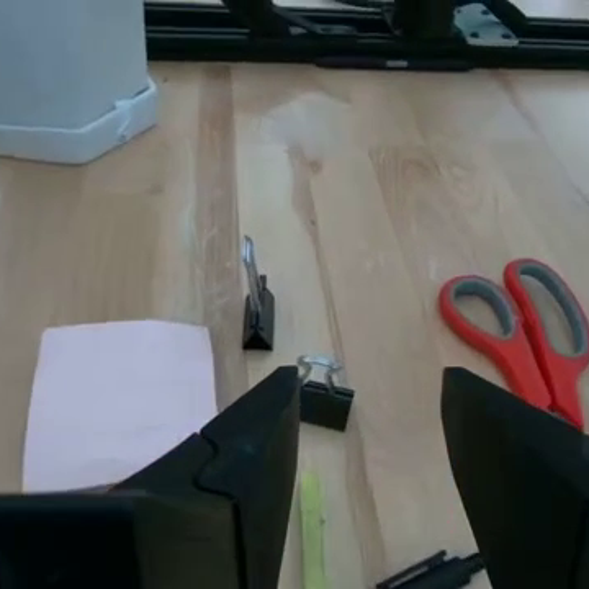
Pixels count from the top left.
Could you work out how far sideways the hand has to go to line up with the scissors?
Options: left by 9.5 cm | right by 9.5 cm
right by 9.5 cm
How far should the end effector advance along its axis to be level with the scissors?
Options: 26.4 cm | 12.8 cm
12.8 cm
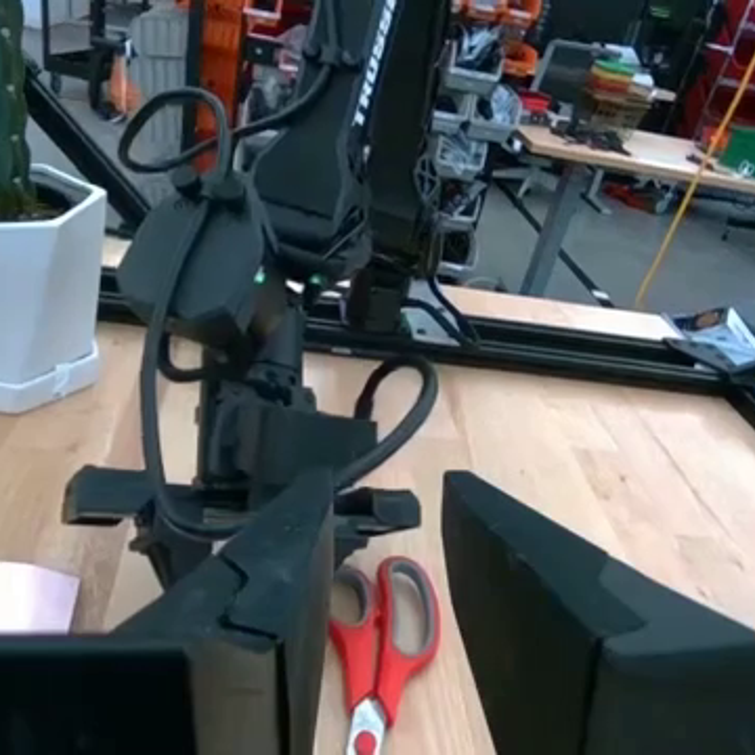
How far should the end effector advance along its axis to be level with the red-handled scissors?
Options: 29.5 cm | 17.8 cm
17.8 cm
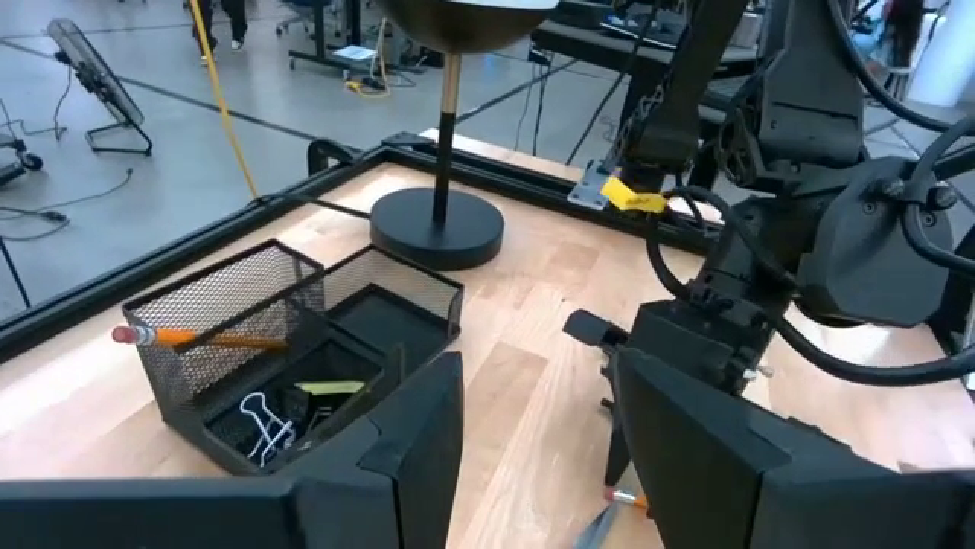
How far should the end effector advance along its axis to be level with the orange pencil at [127, 334]?
Options: 2.6 cm | 5.0 cm | 1.4 cm | 9.5 cm
9.5 cm
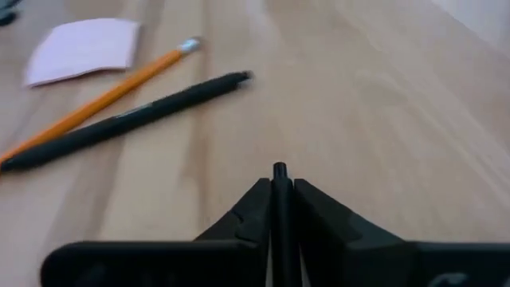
How far should the end effector advance along its axis to be level with the orange pencil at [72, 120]?
Options: 11.5 cm | 25.3 cm | 55.5 cm | 5.3 cm
5.3 cm
